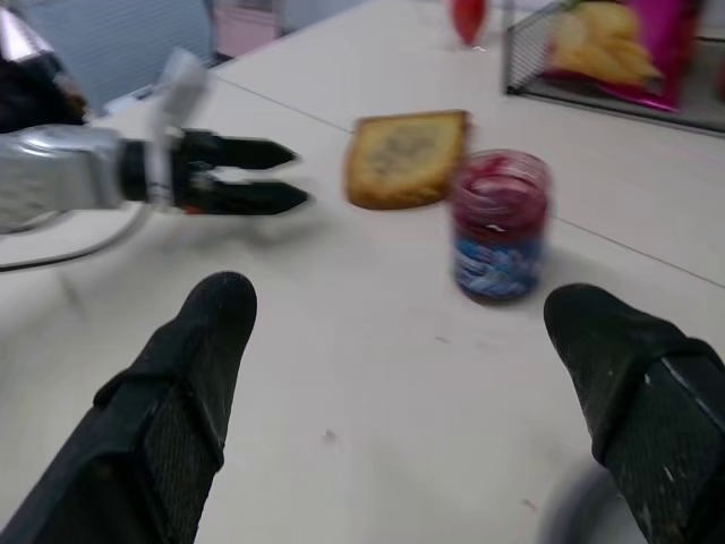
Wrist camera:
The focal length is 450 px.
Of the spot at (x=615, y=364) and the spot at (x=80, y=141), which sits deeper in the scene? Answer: The spot at (x=80, y=141).
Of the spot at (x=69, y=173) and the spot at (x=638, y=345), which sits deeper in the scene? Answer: The spot at (x=69, y=173).
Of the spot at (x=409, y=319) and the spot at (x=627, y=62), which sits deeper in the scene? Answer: The spot at (x=627, y=62).
